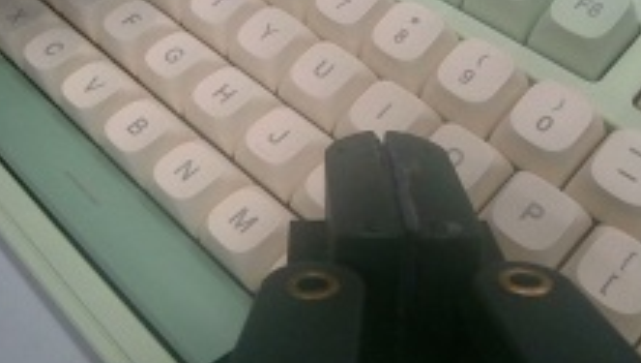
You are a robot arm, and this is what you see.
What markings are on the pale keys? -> Grey letters, numbers and symbols
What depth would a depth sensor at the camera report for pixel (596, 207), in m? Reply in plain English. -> From where the picture was taken, pixel (596, 207) is about 0.119 meters away.
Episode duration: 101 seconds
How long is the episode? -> The episode lasts 101 seconds.
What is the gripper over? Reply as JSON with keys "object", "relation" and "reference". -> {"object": "gripper", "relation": "over", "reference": "keyboard"}
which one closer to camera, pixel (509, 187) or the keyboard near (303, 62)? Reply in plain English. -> Between pixel (509, 187) and the keyboard near (303, 62), the lens is nearest to pixel (509, 187).
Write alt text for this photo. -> A black gripper reaches over a keyboard with cream and green keys.
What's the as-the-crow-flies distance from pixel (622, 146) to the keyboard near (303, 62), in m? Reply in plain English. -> The Euclidean distance from pixel (622, 146) to the keyboard near (303, 62) measures 0.071 meters.
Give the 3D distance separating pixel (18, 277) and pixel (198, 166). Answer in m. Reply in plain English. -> The 3D distance between pixel (18, 277) and pixel (198, 166) comes to 0.063 meters.
